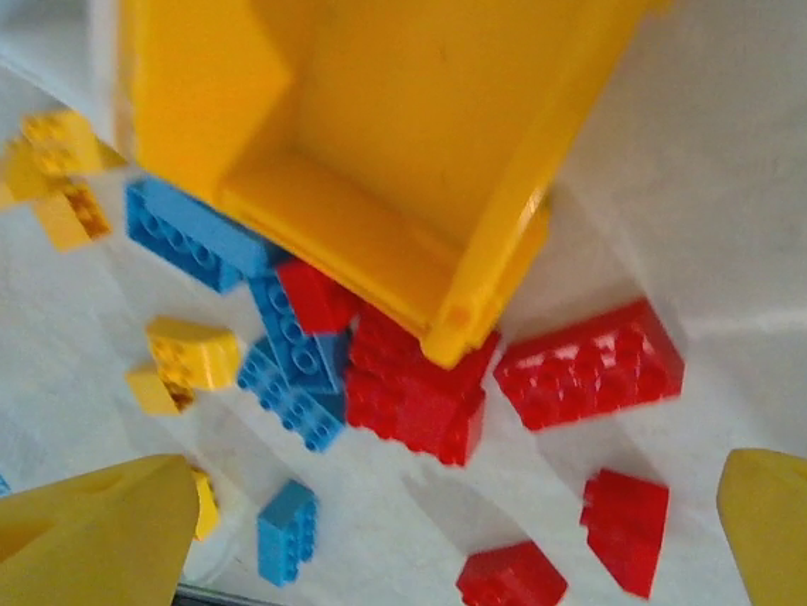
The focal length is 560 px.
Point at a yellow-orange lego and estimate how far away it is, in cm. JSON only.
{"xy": [196, 354], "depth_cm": 30.7}
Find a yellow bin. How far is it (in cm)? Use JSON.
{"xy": [375, 95], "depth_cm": 20.5}
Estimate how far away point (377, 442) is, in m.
0.300
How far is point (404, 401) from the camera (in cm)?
24.3
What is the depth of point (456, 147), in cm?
20.0
